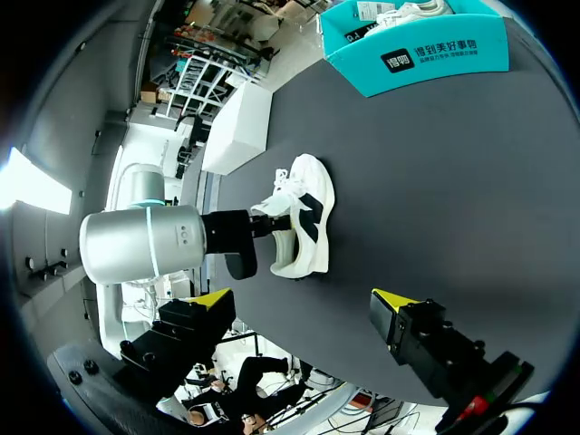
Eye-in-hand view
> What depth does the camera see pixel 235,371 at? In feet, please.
8.6
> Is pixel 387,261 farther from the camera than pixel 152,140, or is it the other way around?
pixel 152,140
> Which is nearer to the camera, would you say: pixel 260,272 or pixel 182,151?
pixel 260,272
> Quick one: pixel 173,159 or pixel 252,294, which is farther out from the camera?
pixel 173,159
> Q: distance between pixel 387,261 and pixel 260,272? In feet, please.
1.4
